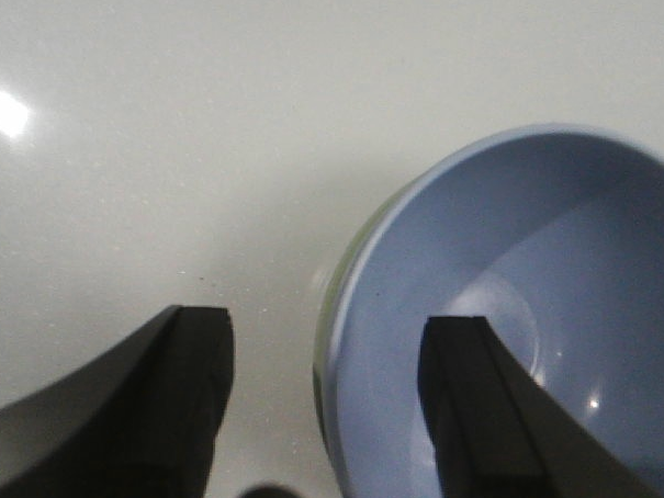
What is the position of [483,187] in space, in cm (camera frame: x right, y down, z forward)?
(4.7, -1.9, 16.7)

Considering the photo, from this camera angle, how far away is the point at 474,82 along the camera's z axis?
8.79 inches

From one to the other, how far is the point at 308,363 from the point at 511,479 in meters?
0.138

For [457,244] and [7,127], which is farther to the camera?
[7,127]

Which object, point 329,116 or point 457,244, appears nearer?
point 457,244

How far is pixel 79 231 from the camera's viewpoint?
0.672 ft

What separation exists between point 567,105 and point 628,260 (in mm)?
82

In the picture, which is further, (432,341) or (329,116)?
(329,116)

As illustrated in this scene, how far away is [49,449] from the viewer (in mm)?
70

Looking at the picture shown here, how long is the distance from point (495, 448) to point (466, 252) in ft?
0.370

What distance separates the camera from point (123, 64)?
0.689 feet

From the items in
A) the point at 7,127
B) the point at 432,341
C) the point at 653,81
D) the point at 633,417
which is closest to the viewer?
the point at 432,341

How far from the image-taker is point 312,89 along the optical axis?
0.216 metres

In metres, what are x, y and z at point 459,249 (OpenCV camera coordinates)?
(0.044, 0.000, 0.185)

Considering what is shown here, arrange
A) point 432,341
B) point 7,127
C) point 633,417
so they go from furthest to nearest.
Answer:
1. point 7,127
2. point 633,417
3. point 432,341

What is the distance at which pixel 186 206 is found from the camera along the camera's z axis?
8.22 inches

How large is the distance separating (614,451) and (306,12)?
0.198 metres

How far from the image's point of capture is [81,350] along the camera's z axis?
202mm

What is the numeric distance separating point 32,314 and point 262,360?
86 millimetres

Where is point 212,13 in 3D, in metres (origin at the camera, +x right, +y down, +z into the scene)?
(-0.048, -0.095, 0.214)

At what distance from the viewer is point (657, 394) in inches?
6.95

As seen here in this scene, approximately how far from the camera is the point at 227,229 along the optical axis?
0.210m

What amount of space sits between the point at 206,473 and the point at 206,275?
0.117 metres
